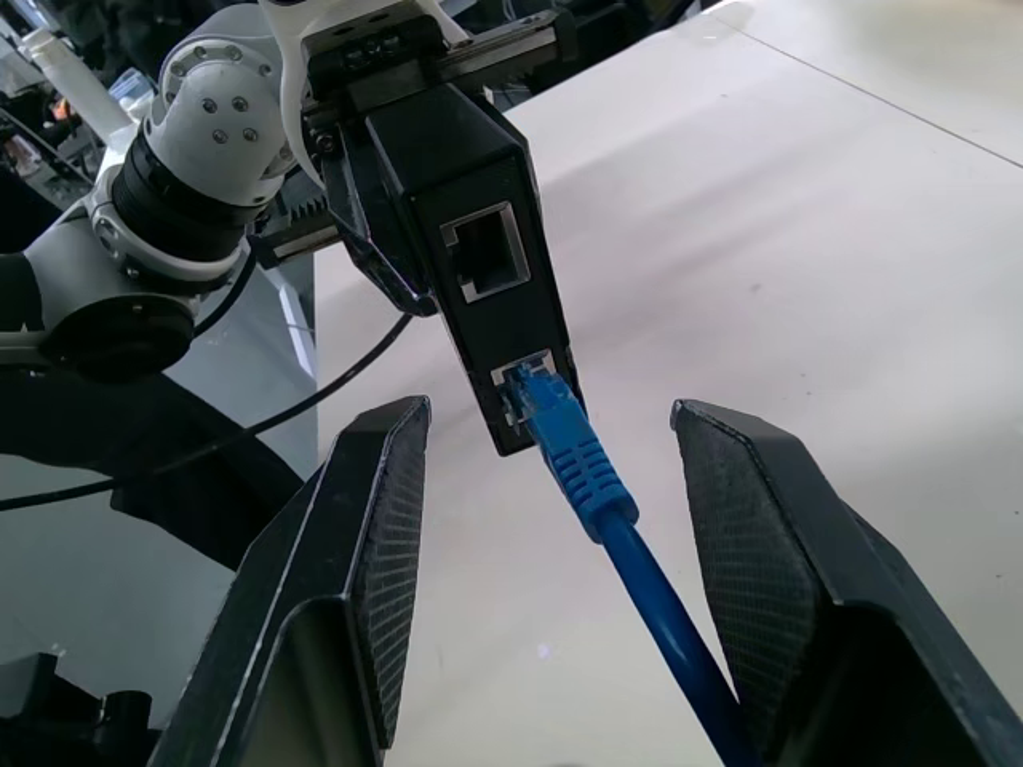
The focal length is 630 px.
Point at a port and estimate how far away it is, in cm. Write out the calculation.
Pixel: (481, 240)
Edges: (473, 212), (501, 290)
Apparent size = √((501 - 473)² + (290 - 212)²) = 83 px
Real size ≈ 1.5 cm
Depth = focal length · real size / apparent size = 630 · 1.5 / 83 = 11.4 cm
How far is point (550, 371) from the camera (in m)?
0.119
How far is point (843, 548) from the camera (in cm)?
6.0
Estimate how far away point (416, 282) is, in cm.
12.3
